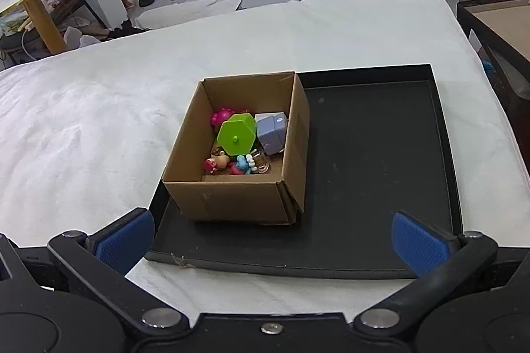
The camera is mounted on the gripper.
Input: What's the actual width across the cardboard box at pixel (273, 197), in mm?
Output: 175mm or so.
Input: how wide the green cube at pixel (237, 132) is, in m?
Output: About 0.054m across.
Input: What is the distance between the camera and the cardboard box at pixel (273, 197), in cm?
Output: Looks like 40.6cm.
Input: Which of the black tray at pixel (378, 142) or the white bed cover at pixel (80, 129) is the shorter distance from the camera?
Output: The black tray, I think.
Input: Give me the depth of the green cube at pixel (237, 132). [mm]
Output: Approximately 514mm.
